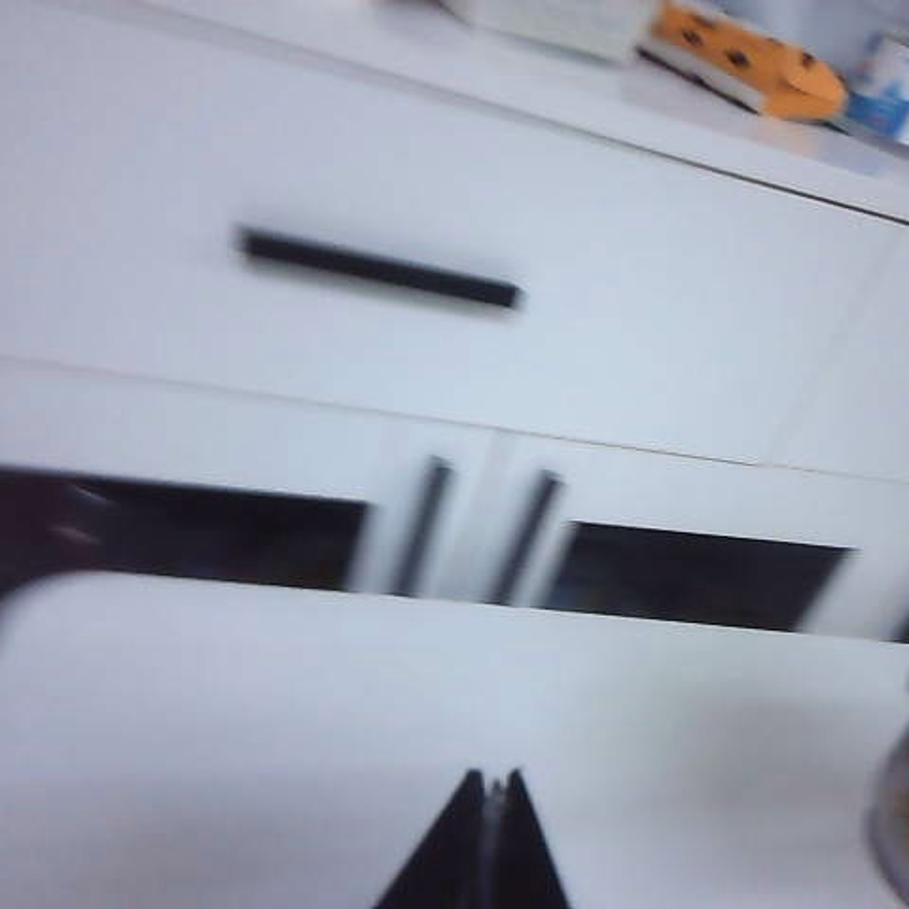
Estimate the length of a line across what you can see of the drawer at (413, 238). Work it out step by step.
True size: about 18.3 cm
Edge pixels: (387, 409), (435, 96)
Apparent size = sqrt((435 - 387)^2 + (409 - 96)^2) = 317 px
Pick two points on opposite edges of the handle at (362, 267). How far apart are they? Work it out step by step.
True size: about 14.5 cm
Edge pixels: (240, 241), (516, 300)
Apparent size = sqrt((516 - 240)^2 + (300 - 241)^2) = 282 px
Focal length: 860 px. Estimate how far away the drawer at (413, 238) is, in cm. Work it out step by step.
Distance = focal length * true size / apparent size = 860 * 18.3 / 317 = 49.6 cm
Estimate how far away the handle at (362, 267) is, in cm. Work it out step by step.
Distance = focal length * true size / apparent size = 860 * 14.5 / 282 = 44.2 cm
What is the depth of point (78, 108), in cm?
39.1
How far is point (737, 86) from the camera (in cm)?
56.2
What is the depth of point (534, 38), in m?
0.499
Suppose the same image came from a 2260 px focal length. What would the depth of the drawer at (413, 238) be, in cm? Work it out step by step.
Distance = focal length * true size / apparent size = 2260 * 18.3 / 317 = 130.5 cm
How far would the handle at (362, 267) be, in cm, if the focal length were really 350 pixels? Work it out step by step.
Distance = focal length * true size / apparent size = 350 * 14.5 / 282 = 18.0 cm
